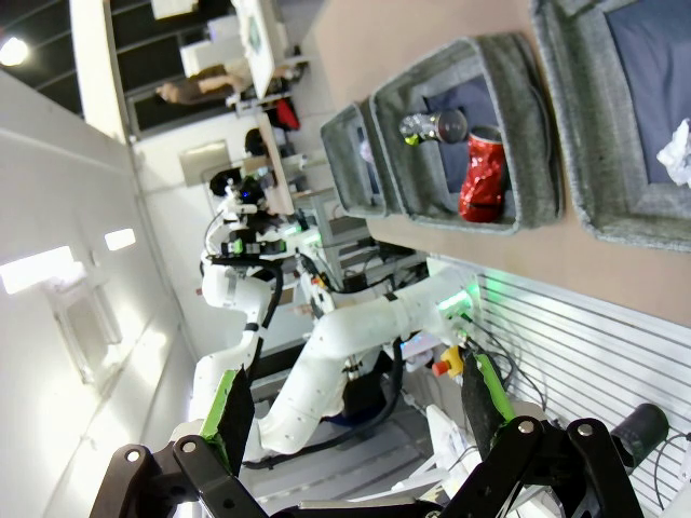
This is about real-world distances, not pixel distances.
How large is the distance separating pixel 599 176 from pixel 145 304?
4.608 meters

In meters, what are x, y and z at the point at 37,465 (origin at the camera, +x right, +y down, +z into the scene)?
(-1.600, 1.029, 1.404)

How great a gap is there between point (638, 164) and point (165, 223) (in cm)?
613.7

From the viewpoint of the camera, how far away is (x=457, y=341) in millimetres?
974

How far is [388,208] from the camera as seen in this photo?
69.6 centimetres

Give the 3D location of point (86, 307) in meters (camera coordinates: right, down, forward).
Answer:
(-2.034, 0.305, 2.656)

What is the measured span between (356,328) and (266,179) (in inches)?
73.32

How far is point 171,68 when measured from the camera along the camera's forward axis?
205.10 inches

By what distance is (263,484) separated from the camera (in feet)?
13.312

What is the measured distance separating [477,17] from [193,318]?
6.213 m

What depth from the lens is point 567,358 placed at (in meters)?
0.653

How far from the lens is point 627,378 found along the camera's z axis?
509mm

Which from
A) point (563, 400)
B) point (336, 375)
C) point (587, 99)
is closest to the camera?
point (587, 99)

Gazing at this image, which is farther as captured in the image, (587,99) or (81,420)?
(81,420)

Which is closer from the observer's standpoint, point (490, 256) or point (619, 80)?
point (619, 80)

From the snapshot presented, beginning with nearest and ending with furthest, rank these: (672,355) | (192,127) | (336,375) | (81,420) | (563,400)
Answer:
(672,355) → (563,400) → (336,375) → (81,420) → (192,127)

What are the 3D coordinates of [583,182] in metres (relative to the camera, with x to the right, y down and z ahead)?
(0.198, -0.071, 0.280)

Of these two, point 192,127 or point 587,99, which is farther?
point 192,127

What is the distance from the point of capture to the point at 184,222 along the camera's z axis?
224.35 inches

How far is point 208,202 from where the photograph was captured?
577.2 centimetres

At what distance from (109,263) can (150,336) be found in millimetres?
976

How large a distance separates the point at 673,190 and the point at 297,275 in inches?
117.68

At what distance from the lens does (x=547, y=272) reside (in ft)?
1.498
